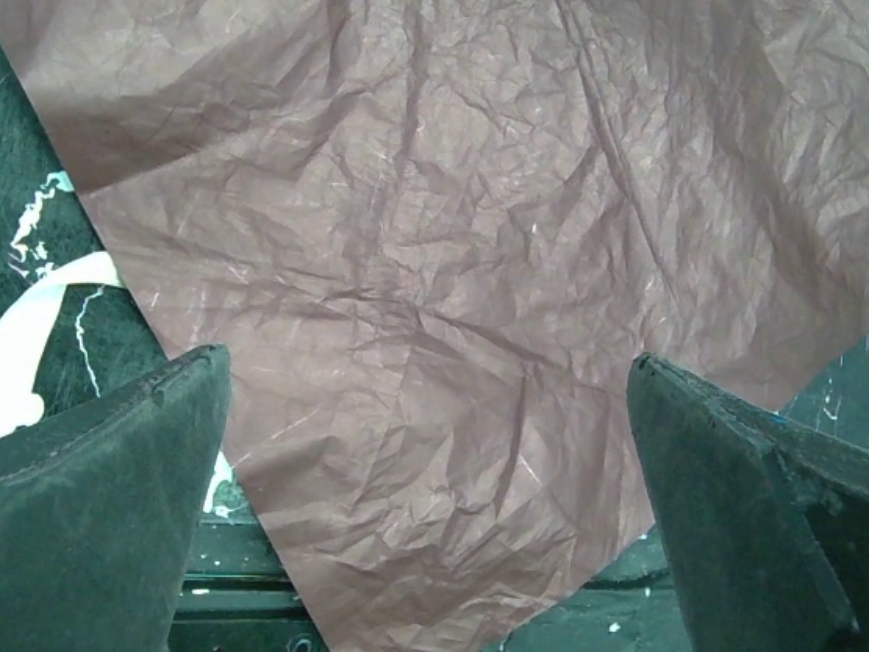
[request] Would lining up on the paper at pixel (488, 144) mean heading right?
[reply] Yes
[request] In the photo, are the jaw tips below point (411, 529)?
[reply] No
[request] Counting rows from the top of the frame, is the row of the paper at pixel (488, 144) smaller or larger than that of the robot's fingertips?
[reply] Smaller
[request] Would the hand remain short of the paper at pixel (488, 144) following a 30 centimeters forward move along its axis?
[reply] No
